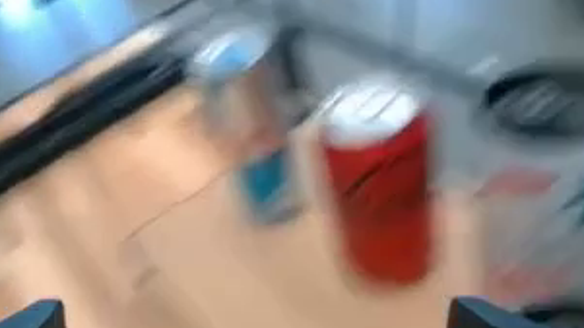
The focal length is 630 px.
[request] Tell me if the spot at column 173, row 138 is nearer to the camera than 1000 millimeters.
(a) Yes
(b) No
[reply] (a)
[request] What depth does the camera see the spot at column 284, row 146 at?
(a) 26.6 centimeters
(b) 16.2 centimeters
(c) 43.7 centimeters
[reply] (c)
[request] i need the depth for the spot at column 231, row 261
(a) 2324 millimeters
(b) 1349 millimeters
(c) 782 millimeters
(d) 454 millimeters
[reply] (d)
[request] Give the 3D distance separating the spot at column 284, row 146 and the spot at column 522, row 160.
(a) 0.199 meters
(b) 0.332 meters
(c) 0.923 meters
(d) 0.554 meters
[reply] (a)
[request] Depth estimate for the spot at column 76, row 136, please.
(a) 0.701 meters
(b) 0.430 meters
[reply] (a)
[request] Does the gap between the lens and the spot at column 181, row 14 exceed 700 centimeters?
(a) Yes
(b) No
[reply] (b)
